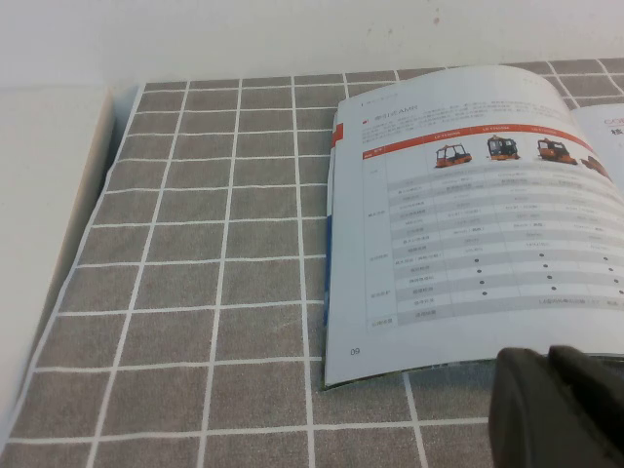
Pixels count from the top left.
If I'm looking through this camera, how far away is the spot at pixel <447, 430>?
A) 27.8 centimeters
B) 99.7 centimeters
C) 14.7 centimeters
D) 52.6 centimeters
A
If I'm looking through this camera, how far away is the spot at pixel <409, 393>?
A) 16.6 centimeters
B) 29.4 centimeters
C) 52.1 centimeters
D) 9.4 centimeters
B
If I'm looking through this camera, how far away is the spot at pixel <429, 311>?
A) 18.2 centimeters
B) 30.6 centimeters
B
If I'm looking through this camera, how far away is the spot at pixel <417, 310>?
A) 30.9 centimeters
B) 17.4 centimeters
A
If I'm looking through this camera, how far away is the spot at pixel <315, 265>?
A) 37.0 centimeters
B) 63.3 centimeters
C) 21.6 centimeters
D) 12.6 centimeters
A
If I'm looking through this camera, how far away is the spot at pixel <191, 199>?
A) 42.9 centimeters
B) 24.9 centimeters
A
